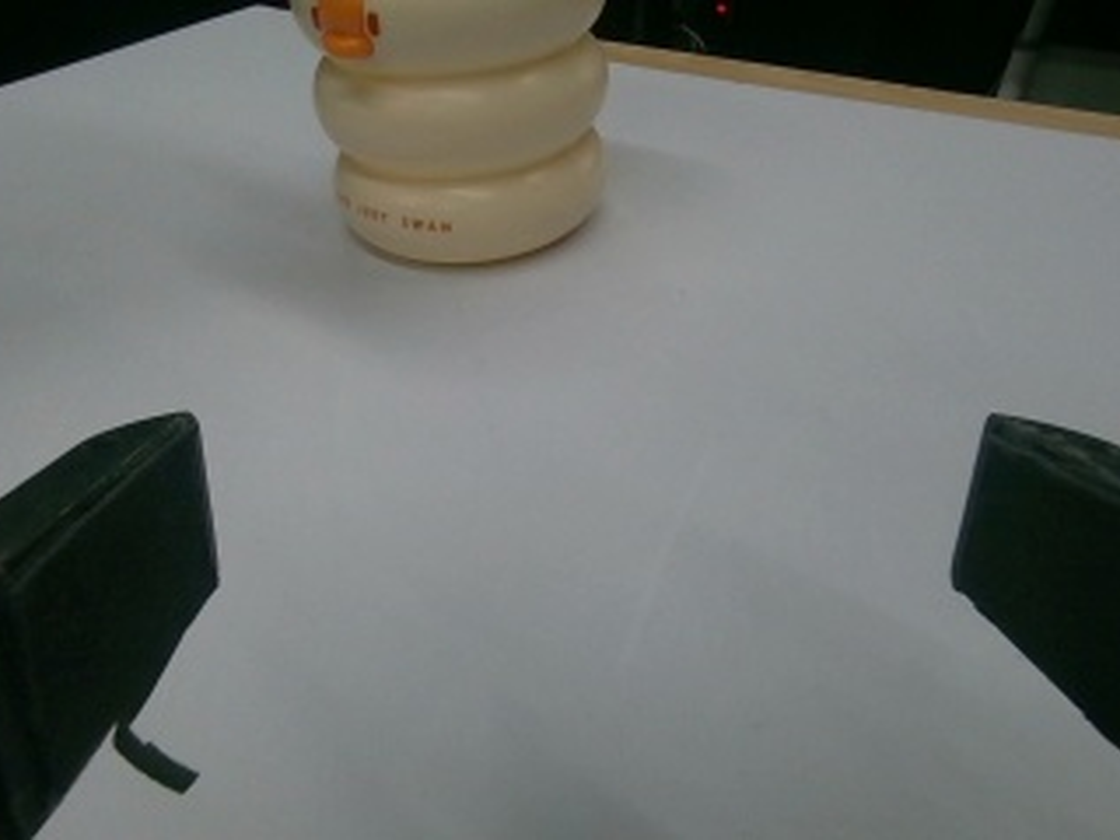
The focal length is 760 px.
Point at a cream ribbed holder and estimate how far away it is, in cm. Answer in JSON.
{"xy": [463, 82], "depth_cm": 22.7}
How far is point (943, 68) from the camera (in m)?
1.446
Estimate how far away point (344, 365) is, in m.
0.233
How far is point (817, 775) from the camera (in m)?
0.135
